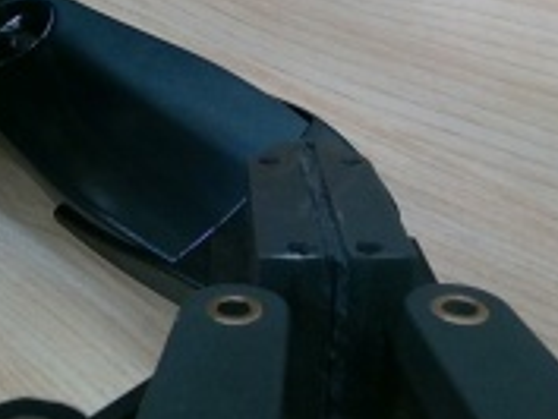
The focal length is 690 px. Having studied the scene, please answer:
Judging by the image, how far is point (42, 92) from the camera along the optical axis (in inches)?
6.22

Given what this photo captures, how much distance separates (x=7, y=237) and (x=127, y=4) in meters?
0.081

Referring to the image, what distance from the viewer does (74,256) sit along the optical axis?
149 millimetres

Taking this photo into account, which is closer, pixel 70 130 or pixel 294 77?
pixel 70 130

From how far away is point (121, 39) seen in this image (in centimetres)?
16.4

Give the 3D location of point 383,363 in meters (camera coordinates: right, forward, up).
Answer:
(0.010, 0.069, -0.015)

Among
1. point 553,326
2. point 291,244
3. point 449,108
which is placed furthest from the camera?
point 449,108

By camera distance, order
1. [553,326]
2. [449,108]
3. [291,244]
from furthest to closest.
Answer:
[449,108] > [553,326] > [291,244]

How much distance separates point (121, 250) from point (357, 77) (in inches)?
2.94

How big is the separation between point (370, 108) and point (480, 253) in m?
0.045

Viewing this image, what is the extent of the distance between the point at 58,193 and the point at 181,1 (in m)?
0.078

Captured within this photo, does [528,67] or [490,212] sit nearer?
[490,212]

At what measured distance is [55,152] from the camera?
0.149 metres

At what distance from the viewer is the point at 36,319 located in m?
0.141

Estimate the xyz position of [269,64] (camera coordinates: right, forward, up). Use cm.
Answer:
(-0.3, 17.7, 3.8)

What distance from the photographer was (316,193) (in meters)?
0.077

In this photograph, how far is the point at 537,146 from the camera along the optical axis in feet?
0.510

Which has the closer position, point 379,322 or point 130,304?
point 379,322

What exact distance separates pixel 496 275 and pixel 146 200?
71mm

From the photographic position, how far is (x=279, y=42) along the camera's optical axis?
0.182 meters

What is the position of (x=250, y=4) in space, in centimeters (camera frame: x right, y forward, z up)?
(-0.8, 19.1, 5.8)

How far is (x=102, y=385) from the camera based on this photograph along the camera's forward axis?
0.433 feet

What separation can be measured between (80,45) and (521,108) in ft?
0.351
